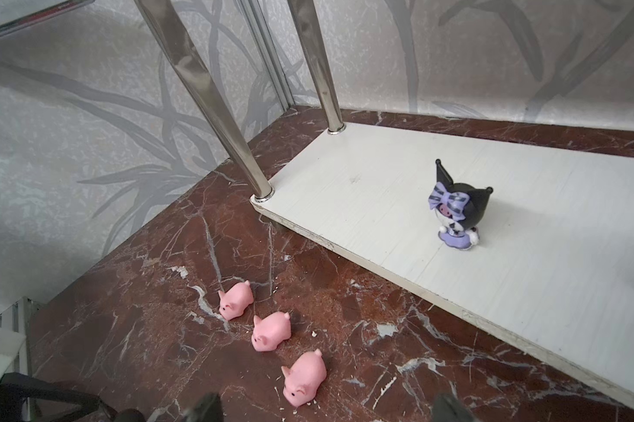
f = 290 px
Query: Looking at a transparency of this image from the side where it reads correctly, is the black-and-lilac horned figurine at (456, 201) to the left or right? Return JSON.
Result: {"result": "right"}
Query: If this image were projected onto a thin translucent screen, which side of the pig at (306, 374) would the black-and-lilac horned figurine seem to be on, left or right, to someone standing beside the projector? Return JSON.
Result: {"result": "right"}
